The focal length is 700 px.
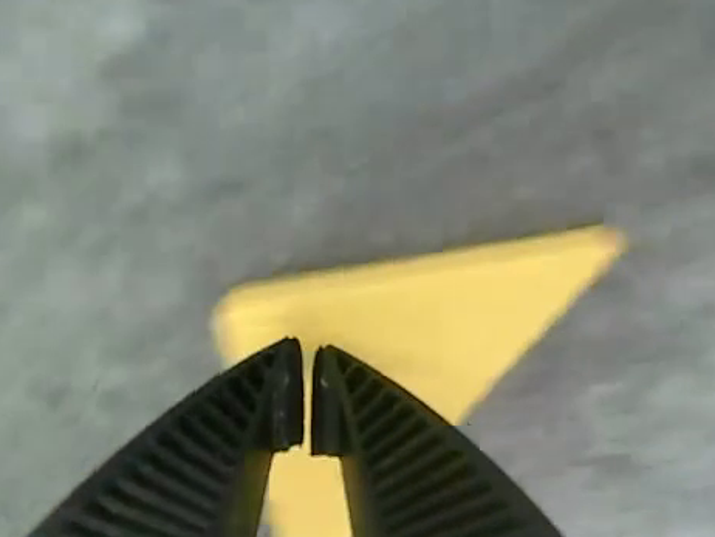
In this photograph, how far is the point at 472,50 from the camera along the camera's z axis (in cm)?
11.8

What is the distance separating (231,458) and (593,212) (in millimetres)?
79

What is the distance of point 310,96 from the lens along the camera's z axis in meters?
0.119

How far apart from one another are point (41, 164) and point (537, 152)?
0.289 ft

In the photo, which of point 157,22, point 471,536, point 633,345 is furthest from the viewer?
point 633,345

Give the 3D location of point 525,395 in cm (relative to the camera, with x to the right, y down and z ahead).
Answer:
(3.5, 2.6, 14.8)

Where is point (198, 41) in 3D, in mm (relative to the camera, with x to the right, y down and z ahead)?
(-26, -38, 114)

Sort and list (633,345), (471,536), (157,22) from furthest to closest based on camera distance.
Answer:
(633,345), (157,22), (471,536)

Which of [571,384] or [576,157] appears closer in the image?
[576,157]

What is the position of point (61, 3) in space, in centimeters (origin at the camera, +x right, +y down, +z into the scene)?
(-4.8, -4.3, 11.1)

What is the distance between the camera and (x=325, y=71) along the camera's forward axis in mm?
118

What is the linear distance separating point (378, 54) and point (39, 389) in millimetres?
93

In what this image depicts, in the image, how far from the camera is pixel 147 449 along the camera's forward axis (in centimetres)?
9.5

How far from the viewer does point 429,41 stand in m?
0.117

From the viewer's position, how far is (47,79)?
0.380 feet

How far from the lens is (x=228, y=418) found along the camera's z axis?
10.5 cm

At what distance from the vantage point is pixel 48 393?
5.55 inches

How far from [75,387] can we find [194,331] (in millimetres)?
28

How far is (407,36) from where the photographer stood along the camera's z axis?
0.381 feet

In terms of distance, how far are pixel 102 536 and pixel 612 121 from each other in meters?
0.103

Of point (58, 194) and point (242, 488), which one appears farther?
point (58, 194)

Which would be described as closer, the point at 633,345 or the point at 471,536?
the point at 471,536

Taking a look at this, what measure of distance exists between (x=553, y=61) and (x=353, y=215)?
4.3cm
